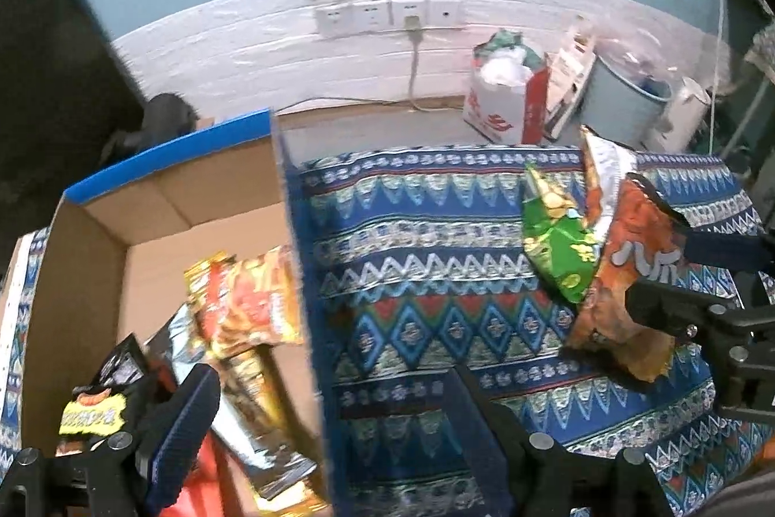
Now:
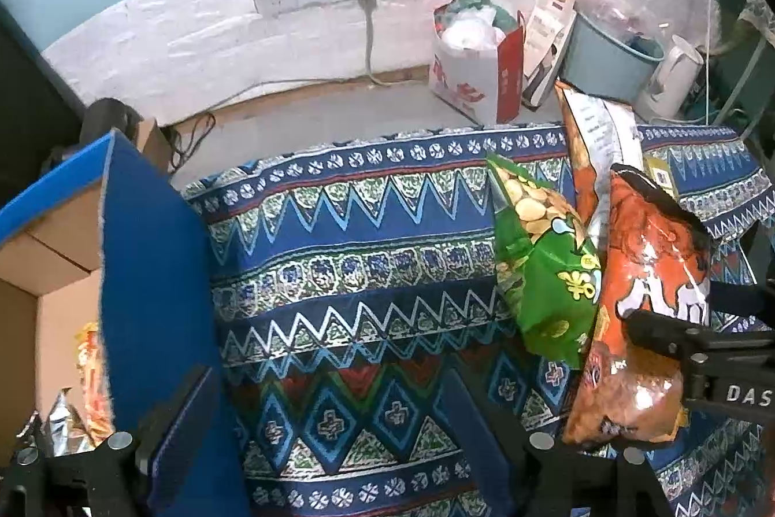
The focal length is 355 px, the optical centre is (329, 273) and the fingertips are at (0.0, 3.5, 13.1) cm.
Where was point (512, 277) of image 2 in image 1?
[539, 246]
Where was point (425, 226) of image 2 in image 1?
[473, 210]
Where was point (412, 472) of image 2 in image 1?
[468, 375]
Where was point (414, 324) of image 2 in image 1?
[467, 272]
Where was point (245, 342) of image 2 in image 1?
[343, 279]
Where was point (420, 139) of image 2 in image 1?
[471, 150]
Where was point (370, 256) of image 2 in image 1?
[436, 225]
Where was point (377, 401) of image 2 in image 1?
[443, 320]
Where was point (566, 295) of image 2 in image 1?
[576, 258]
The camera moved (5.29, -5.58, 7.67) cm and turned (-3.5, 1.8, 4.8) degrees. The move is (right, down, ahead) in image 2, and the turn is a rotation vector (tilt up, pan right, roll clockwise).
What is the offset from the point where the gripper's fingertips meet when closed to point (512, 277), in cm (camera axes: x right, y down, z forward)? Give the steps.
Same point in image 1: (539, 246)
Lens distortion: too large to triangulate
Estimated depth ≈ 18.6 cm
Right of the camera ≈ 10.6 cm
Down from the camera ≈ 0.2 cm
From the fingertips = (right, down, depth) − fingertips = (10.6, 0.2, 18.6) − (0.0, 3.5, 13.1) = (10.6, -3.3, 5.5) cm
Is that point where the fingertips would close? no
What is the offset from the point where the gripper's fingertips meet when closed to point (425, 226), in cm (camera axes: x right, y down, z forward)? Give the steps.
Same point in image 1: (473, 210)
Lens distortion: too large to triangulate
Estimated depth ≈ 22.1 cm
Right of the camera ≈ 6.2 cm
Down from the camera ≈ -3.0 cm
From the fingertips = (right, down, depth) − fingertips = (6.2, -3.0, 22.1) − (0.0, 3.5, 13.1) = (6.2, -6.5, 9.0) cm
Is that point where the fingertips would close? no
